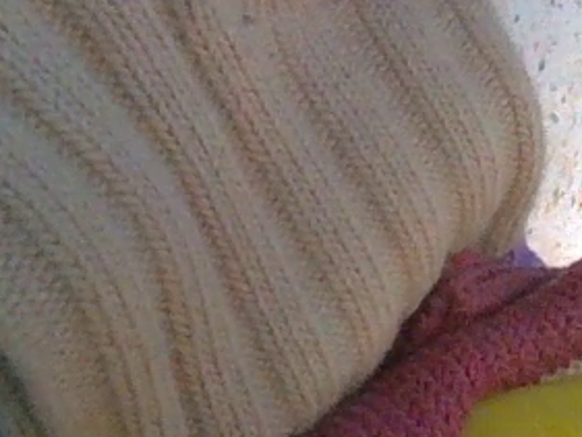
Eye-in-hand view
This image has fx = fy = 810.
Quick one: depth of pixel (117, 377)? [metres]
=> 0.080
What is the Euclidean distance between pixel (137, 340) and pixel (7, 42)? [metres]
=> 0.030
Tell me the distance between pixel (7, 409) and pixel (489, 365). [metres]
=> 0.056
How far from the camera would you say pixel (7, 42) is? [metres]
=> 0.072
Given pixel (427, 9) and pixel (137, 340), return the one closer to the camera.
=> pixel (137, 340)
